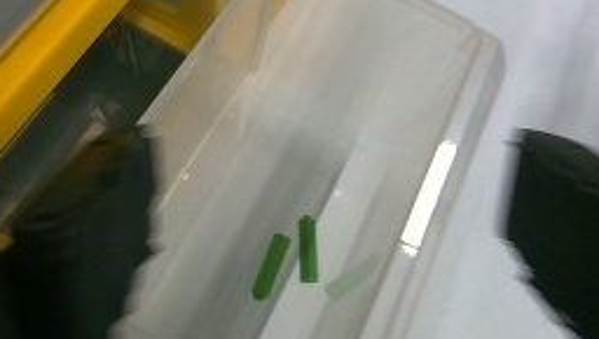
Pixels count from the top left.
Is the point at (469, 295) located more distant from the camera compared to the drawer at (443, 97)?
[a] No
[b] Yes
[b] Yes
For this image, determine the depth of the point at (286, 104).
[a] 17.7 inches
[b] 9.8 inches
[b] 9.8 inches
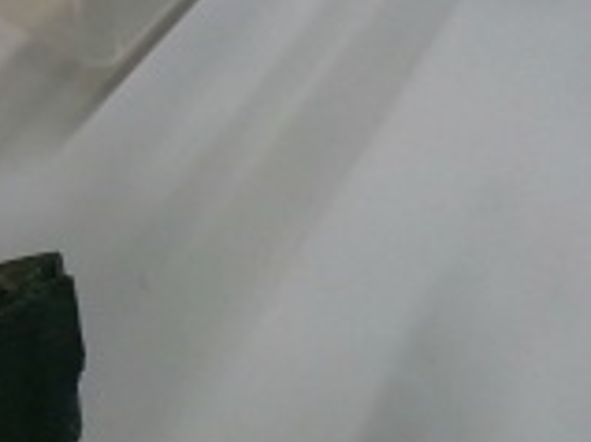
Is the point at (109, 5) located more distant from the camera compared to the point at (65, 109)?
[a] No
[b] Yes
[a] No
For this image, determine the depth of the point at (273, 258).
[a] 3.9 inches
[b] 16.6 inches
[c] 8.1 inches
[c] 8.1 inches
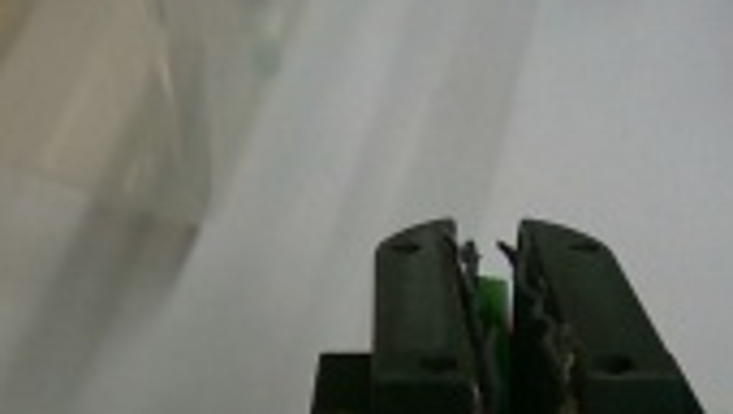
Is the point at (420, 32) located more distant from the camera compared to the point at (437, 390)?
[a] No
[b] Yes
[b] Yes
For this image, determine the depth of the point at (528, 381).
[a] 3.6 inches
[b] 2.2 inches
[a] 3.6 inches
